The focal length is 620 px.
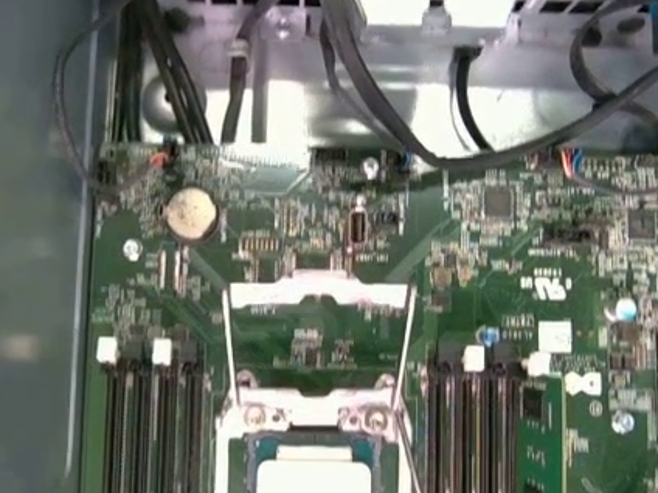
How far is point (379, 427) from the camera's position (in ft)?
0.76

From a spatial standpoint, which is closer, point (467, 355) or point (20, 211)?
point (20, 211)

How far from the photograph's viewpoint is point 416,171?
0.26 meters

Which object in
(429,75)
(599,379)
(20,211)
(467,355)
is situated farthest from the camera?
(429,75)

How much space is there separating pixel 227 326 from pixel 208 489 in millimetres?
63

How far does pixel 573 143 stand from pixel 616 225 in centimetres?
4.1

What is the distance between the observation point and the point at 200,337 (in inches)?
9.40

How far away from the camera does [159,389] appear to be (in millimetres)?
230

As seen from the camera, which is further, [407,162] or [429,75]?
[429,75]

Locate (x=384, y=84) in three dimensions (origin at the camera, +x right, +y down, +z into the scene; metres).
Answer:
(0.024, -0.070, 0.275)

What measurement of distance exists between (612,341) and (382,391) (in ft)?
0.31

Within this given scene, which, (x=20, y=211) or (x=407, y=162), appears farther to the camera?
(x=407, y=162)

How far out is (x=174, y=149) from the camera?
0.769 feet

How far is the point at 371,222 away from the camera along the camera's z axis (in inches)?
9.82

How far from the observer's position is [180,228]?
23.9 centimetres

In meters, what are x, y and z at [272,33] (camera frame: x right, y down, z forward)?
(-0.025, -0.093, 0.273)

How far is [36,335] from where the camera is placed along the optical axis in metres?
0.19

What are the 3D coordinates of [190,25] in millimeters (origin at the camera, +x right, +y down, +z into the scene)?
(-62, -98, 276)

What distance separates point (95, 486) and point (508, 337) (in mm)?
172

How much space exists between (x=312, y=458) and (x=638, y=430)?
0.421 ft

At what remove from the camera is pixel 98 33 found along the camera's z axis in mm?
249

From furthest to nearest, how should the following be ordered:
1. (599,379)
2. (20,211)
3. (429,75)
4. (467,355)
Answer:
(429,75), (599,379), (467,355), (20,211)

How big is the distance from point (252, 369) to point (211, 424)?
2.6cm
